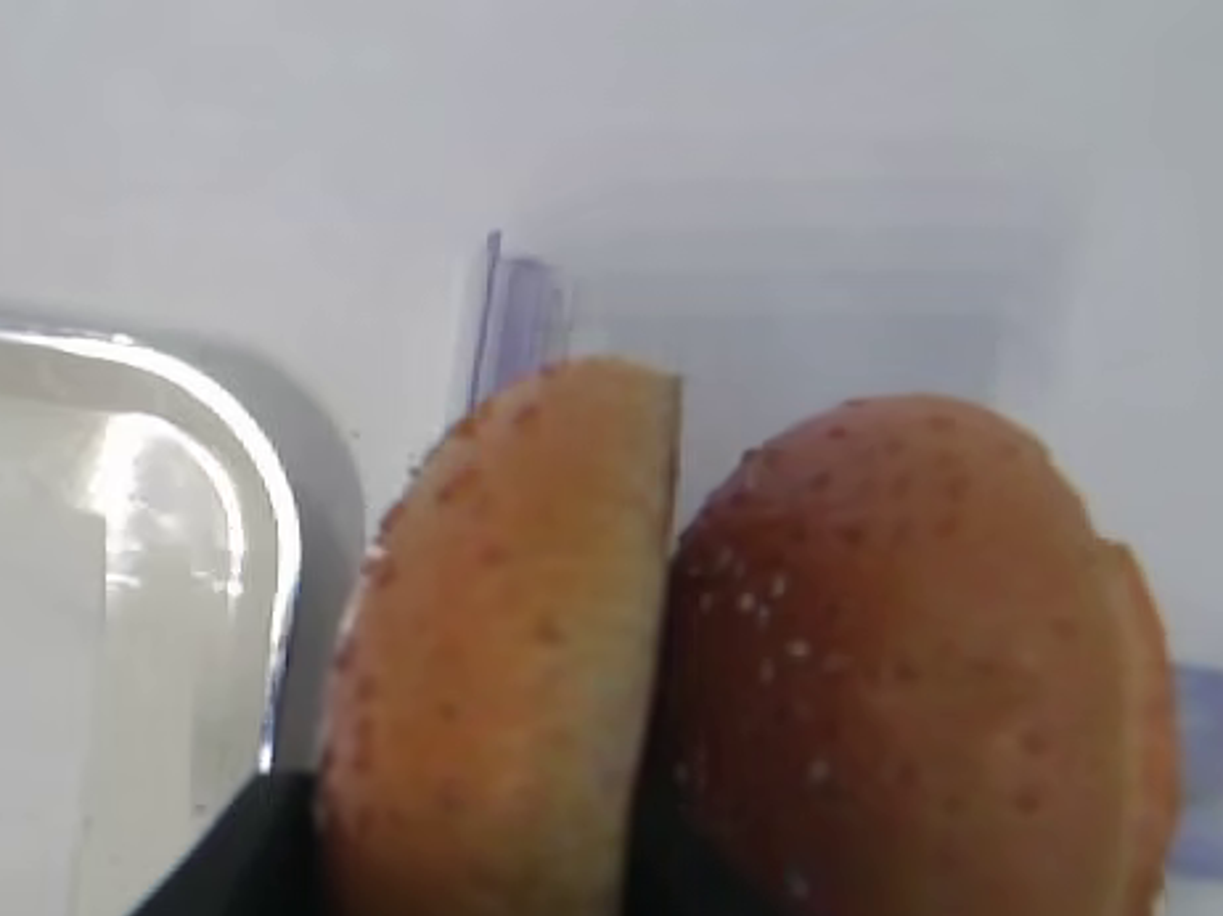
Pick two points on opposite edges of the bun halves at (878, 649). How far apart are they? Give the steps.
Physical span ≈ 6.2 cm
Edge pixels: (705, 505), (1161, 885)
Span in pixels = √((1161 - 705)² + (885 - 505)²) = 594 px
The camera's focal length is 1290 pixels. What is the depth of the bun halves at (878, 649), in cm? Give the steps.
Distance from the camera = focal length × physical span / span in pixels = 1290 × 6.2 / 594 = 13.5 cm
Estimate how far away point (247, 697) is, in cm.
20.6
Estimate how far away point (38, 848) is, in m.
0.21
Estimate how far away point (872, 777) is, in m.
0.12
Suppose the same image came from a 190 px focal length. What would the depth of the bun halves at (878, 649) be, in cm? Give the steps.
Distance from the camera = focal length × physical span / span in pixels = 190 × 6.2 / 594 = 2.0 cm
